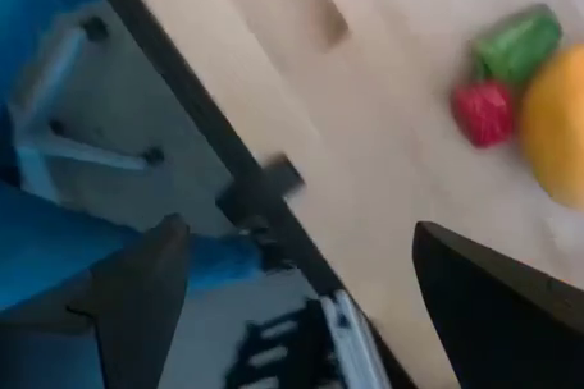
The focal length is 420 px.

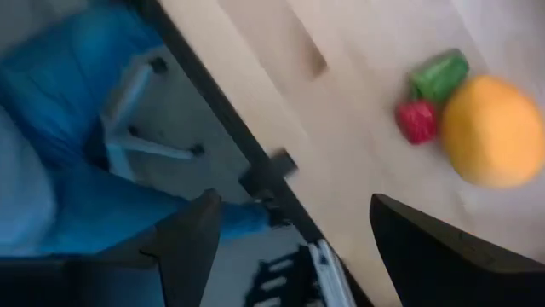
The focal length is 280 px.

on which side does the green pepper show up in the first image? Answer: Right
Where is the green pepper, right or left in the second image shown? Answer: Right
